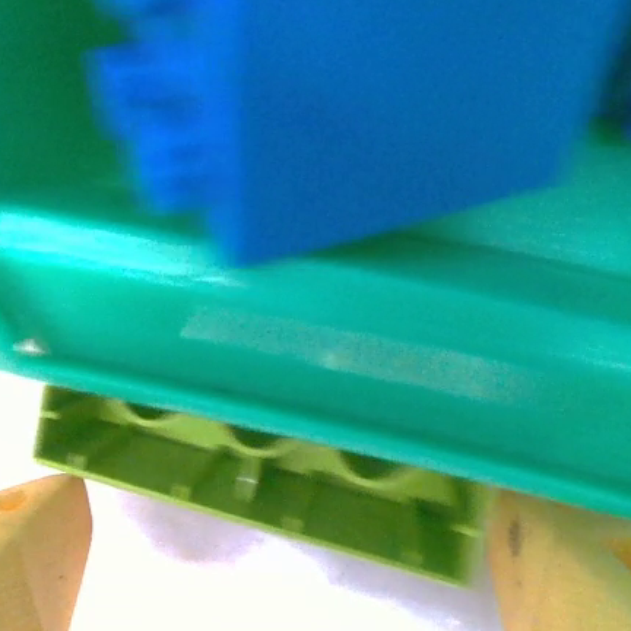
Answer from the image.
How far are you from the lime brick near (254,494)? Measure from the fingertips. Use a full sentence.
Distance from the claw tips to the lime brick near (254,494) is estimated at 12 millimeters.
